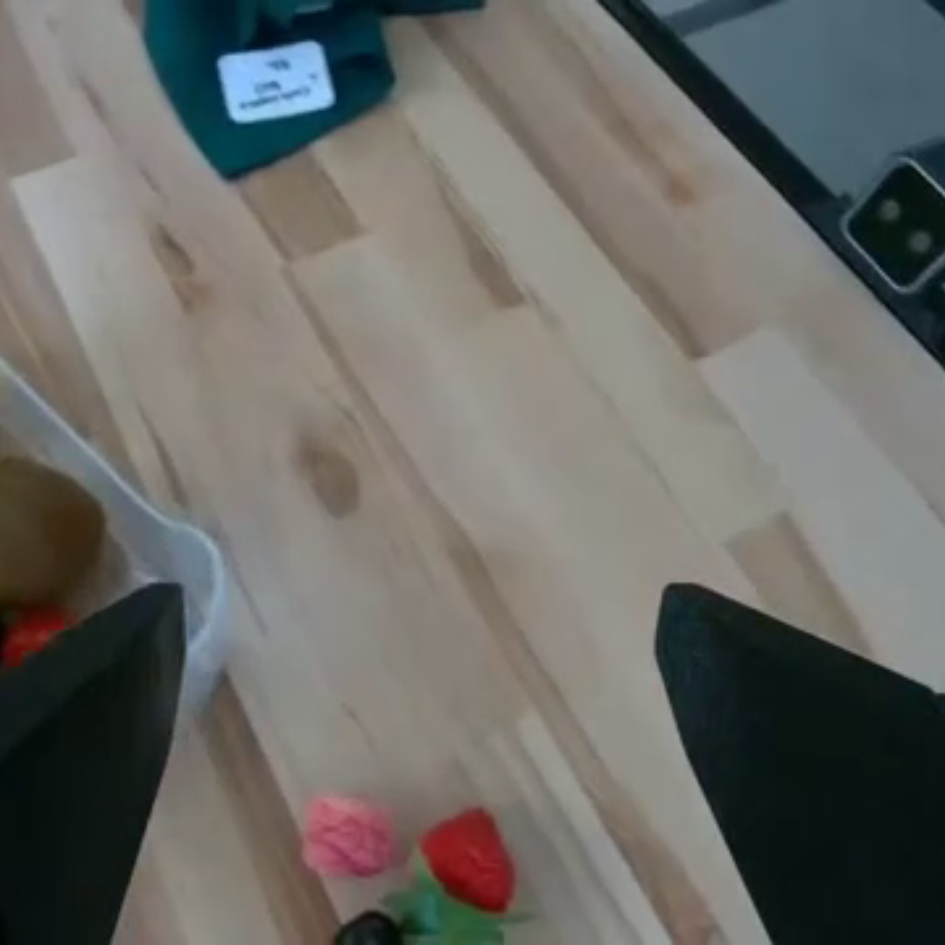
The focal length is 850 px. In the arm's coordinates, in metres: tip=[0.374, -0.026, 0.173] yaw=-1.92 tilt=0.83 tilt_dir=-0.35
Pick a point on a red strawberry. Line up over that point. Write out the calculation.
Red strawberry: pixel (468, 859)
Spot straight below the gripper: (400, 803)
Offset right in the picture ≈ 0.017 m
Offset up in the picture ≈ -0.018 m
Picture right, in the arm's axes = (cos(yaw), sin(yaw)) = (cos(-1.92), sin(-1.92)) = (-0.342, -0.940)
Picture up, in the arm's axes = (-sin(yaw), cos(yaw)) = (0.940, -0.342)
Move = offset right × picture right + offset up × picture up = 0.017 × (-0.342, -0.940) + (-0.018) × (0.940, -0.342) = (-0.023, -0.010) m
Goal = tip + move = (0.374, -0.026) + (-0.023, -0.010) = (0.351, -0.036) m
Distance to move = √((-0.023)² + (-0.010)²) = 0.025 m
Lined up before moving (within 0.02 m)? 0.025 ≥ 0.02, so no
